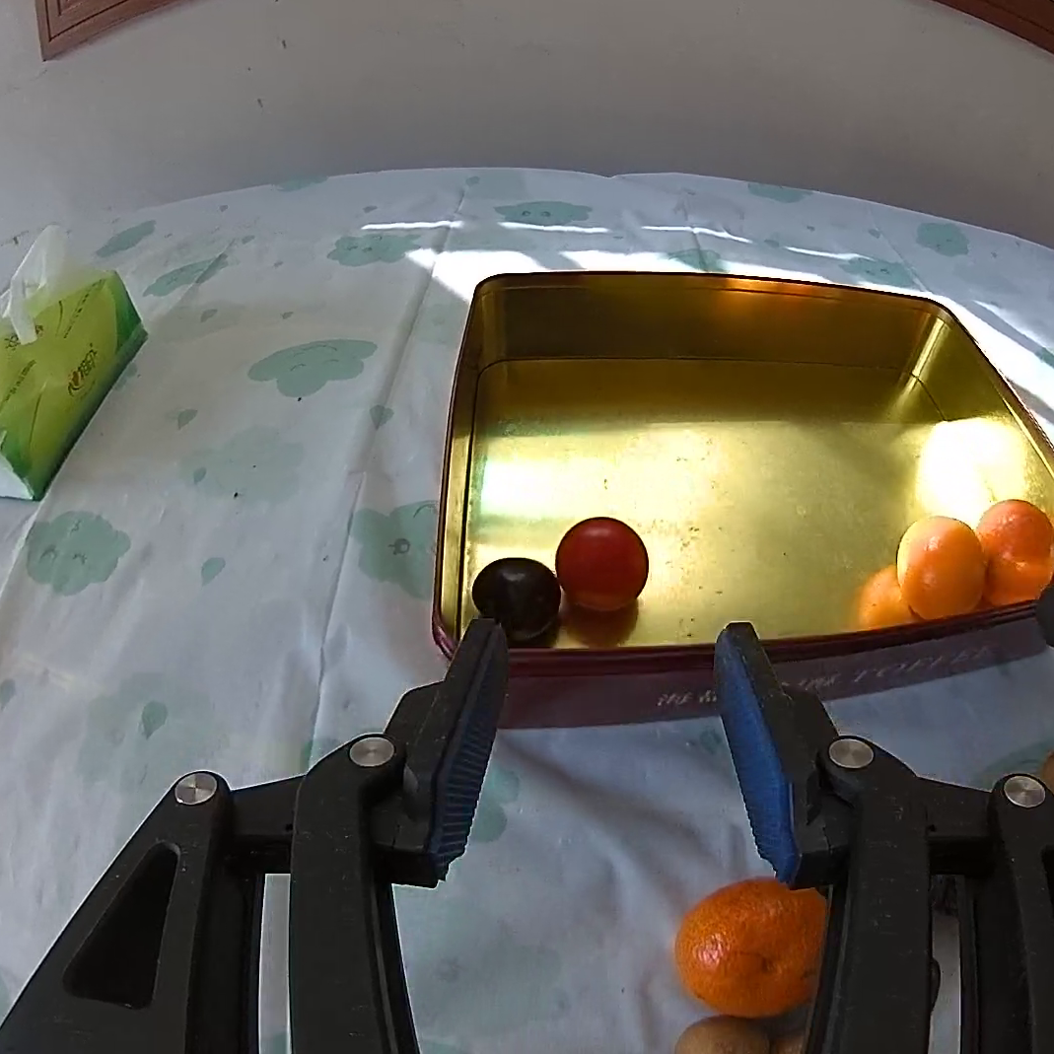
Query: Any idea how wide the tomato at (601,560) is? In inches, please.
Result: 1.2
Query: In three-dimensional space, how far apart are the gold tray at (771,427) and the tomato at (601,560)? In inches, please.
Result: 4.8
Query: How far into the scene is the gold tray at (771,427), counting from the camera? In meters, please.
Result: 0.269
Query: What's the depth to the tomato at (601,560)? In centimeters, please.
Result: 18.7
